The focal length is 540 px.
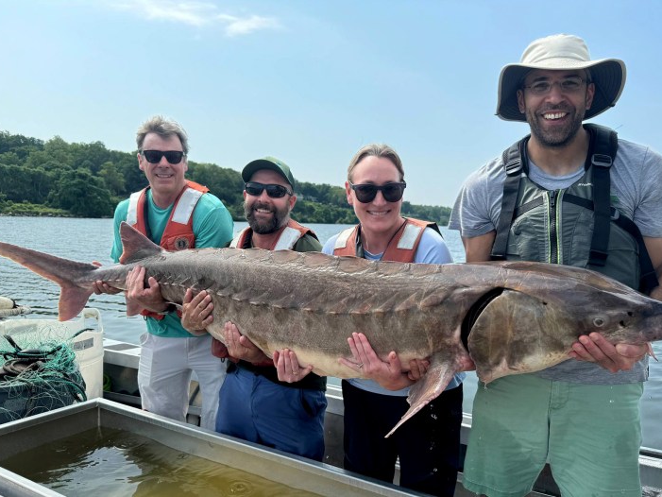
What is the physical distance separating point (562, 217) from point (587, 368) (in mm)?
778

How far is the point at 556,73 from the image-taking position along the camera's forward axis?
290 centimetres

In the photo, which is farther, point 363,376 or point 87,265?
point 87,265

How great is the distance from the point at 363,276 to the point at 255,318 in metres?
0.80

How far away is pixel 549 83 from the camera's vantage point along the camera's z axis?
2918mm

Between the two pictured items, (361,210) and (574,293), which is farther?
(361,210)

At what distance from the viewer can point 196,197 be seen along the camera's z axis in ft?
15.0

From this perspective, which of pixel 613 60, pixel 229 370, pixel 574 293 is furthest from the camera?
pixel 229 370

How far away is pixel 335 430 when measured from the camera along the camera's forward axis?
452 centimetres

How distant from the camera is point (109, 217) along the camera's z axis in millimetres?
76354

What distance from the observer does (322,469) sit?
268 centimetres

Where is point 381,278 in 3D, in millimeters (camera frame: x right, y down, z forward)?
(277, 165, 2960)

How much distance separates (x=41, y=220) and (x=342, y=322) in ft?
223

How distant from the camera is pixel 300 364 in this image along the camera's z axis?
3.21m

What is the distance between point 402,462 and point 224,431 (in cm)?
128

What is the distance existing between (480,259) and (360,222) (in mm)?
822

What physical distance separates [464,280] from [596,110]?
57.2 inches

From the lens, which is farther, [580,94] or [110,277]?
[110,277]

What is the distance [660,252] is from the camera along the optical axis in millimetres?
2772

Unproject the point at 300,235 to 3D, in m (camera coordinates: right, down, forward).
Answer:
(-0.22, -0.09, 3.93)

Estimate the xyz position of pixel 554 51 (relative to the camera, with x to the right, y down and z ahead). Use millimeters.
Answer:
(1216, -1069, 2900)

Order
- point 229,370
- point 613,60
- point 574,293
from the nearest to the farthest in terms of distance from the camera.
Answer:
point 574,293
point 613,60
point 229,370

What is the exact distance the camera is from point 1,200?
74428 mm
